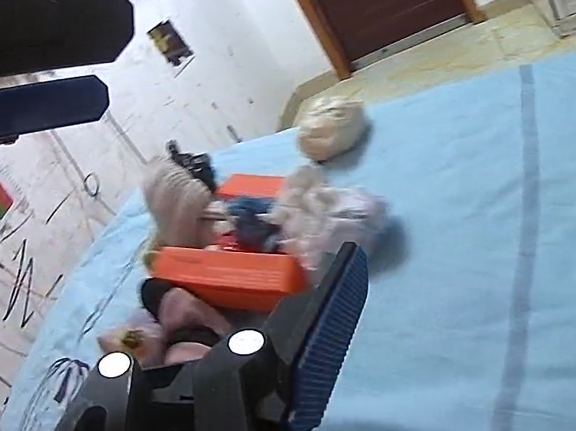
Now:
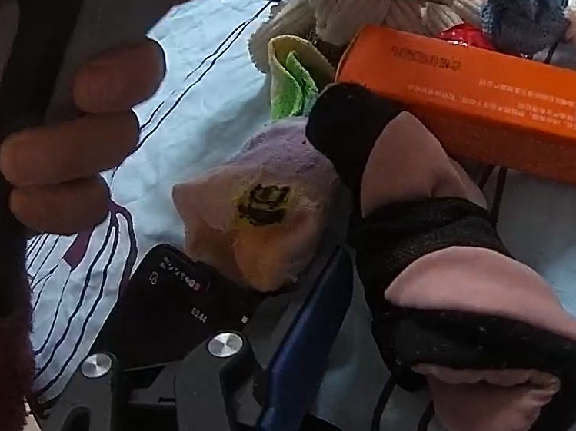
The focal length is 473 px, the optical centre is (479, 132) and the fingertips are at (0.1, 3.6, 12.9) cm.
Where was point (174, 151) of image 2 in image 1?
[105, 324]
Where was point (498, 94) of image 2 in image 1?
[218, 272]
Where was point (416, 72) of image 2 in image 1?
[183, 267]
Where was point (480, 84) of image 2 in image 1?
[209, 269]
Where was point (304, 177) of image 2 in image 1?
[149, 324]
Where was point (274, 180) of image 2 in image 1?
[135, 328]
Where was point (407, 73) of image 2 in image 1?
[180, 268]
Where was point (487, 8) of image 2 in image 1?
[233, 220]
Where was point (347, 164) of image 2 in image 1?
[156, 316]
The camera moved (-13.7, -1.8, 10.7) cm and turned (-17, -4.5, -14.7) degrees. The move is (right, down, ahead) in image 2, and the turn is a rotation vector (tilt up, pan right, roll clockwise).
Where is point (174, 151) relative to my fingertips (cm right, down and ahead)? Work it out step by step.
Match in image 1: (105, 324)
Lens distortion: too large to triangulate
Depth by eye ≈ 21.2 cm
Right of the camera ≈ -16.1 cm
Down from the camera ≈ 1.0 cm
Offset = (right, down, depth) − fingertips = (-16.1, 1.0, 21.2) − (0.1, 3.6, 12.9) = (-16.2, -2.6, 8.3) cm
Between the fingers? no
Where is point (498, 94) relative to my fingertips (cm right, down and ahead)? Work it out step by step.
Match in image 1: (218, 272)
Lens distortion: too large to triangulate
Depth by eye ≈ 13.5 cm
Right of the camera = (x − centre x) × depth / focal length = (498 − 479) × 13.5 / 473 = 0.5 cm
Down from the camera = (y − centre y) × depth / focal length = (94 − 132) × 13.5 / 473 = -1.1 cm
Offset = (right, down, depth) − fingertips = (0.5, -1.1, 13.5) − (0.1, 3.6, 12.9) = (0.4, -4.7, 0.6) cm
Between the fingers? no
